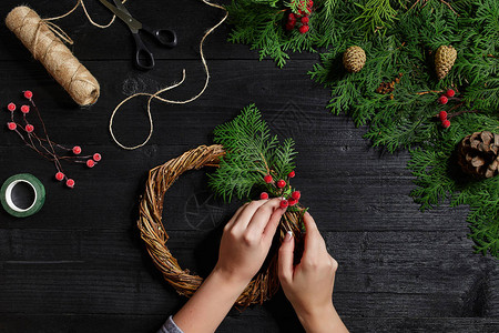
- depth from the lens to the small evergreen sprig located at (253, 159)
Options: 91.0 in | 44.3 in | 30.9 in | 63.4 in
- 44.3 in
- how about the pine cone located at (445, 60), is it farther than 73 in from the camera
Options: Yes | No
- No
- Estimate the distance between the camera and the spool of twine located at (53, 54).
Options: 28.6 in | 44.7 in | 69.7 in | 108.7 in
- 44.7 in
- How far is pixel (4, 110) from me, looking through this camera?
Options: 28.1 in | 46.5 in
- 46.5 in
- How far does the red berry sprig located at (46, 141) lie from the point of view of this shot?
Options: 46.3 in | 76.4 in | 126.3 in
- 46.3 in
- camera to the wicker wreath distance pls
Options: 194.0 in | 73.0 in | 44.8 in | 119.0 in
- 44.8 in
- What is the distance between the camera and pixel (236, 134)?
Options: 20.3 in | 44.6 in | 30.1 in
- 44.6 in
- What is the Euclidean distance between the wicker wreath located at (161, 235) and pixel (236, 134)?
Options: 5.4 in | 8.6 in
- 8.6 in
